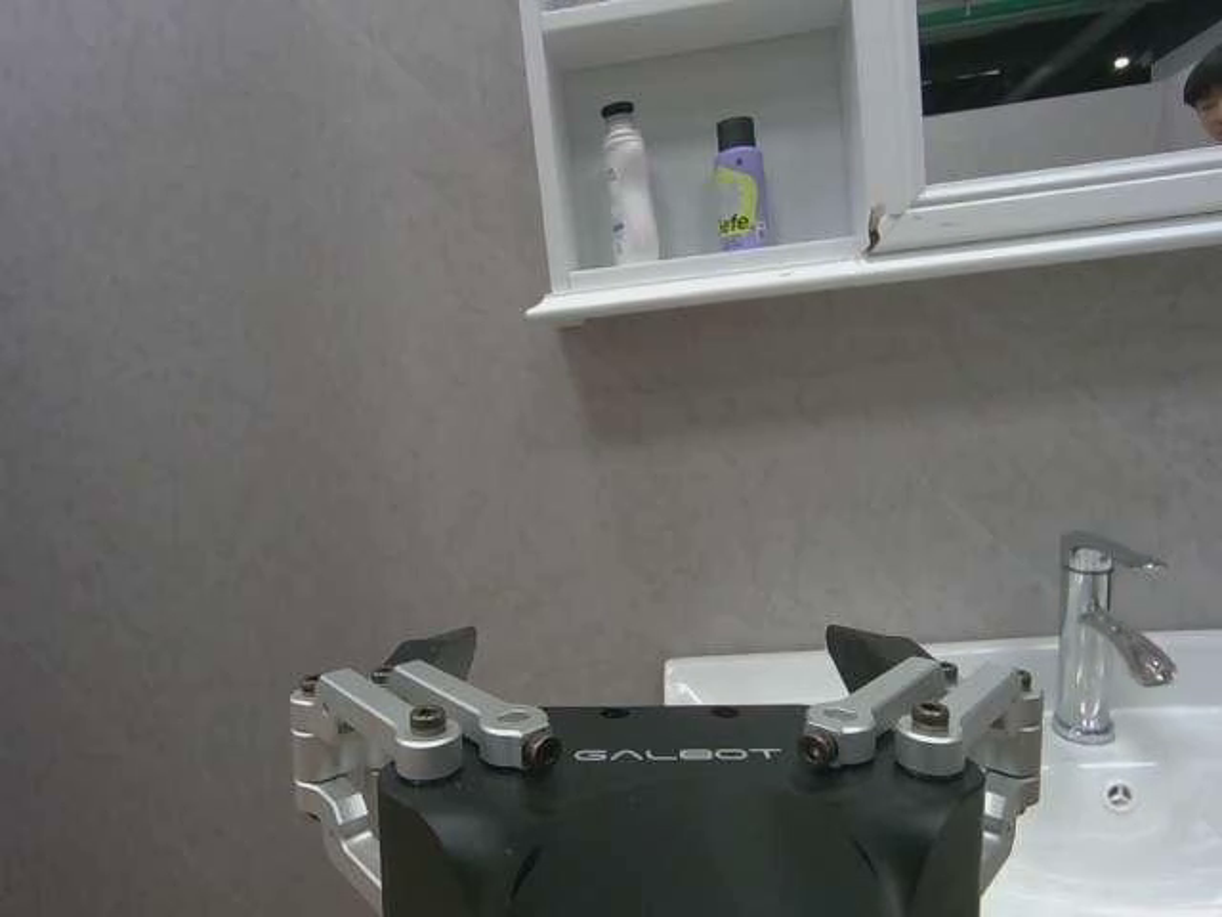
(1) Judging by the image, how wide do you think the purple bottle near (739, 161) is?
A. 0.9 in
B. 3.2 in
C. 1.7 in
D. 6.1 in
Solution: C
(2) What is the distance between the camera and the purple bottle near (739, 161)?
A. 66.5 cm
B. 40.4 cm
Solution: A
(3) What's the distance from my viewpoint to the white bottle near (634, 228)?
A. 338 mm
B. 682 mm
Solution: B
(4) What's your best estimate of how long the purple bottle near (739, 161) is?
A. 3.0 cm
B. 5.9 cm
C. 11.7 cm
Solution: C
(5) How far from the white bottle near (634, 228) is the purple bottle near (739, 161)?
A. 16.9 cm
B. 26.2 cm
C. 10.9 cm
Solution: C
